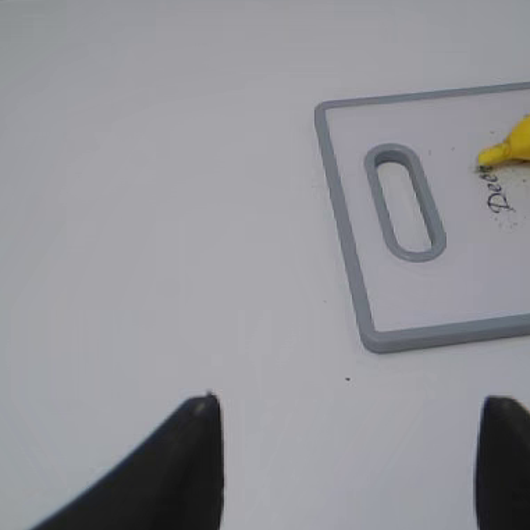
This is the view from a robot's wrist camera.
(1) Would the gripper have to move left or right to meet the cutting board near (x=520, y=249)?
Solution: right
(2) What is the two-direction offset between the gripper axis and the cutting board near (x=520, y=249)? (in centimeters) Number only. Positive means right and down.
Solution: (11.3, 7.0)
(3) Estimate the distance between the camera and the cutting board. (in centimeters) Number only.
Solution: 43.8
